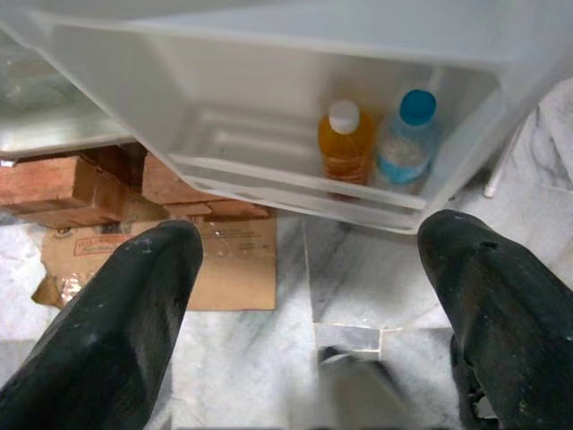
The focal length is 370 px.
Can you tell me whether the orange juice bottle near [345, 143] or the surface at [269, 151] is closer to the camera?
orange juice bottle near [345, 143]
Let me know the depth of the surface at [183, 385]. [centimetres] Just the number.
74.3
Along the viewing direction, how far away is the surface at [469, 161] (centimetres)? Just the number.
32.9
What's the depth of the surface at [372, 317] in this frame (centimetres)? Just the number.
72.2
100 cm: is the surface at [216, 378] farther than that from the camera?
no
